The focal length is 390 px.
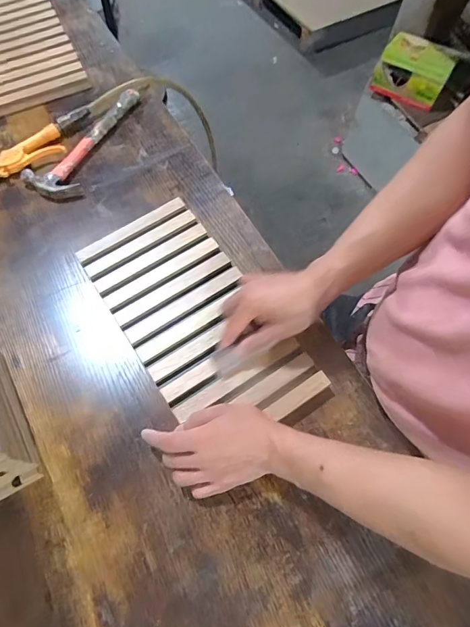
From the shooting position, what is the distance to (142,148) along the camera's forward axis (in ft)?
2.30

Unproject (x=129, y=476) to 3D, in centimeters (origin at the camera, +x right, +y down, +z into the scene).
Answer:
(-12.9, 19.8, 45.7)

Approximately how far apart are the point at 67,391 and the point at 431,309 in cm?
43.6

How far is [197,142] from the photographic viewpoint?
69.0 centimetres

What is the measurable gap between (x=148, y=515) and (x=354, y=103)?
2.43 meters

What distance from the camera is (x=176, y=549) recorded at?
0.42m

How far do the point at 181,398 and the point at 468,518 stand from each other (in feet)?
1.01

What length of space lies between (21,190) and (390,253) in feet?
1.91

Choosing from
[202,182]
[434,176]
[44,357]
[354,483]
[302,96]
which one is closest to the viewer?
[354,483]

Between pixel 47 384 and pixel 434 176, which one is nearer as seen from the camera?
pixel 434 176

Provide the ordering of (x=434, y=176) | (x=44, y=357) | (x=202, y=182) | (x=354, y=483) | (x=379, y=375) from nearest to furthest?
1. (x=354, y=483)
2. (x=434, y=176)
3. (x=379, y=375)
4. (x=44, y=357)
5. (x=202, y=182)

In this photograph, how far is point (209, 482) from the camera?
43.1cm

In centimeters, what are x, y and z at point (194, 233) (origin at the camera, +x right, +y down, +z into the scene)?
(-6.4, -11.8, 58.8)

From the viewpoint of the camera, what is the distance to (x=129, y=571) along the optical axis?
1.361ft

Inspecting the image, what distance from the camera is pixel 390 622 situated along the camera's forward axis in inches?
16.27

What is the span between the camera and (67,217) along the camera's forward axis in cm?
62.1

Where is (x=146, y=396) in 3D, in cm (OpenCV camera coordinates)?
(-11.9, 11.1, 50.5)

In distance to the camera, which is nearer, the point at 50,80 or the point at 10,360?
the point at 10,360

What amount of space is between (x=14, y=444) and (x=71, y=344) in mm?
171

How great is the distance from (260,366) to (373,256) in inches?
7.29

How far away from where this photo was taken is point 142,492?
45.1cm

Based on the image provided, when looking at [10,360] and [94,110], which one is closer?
[10,360]

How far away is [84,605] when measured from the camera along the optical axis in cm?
39.8
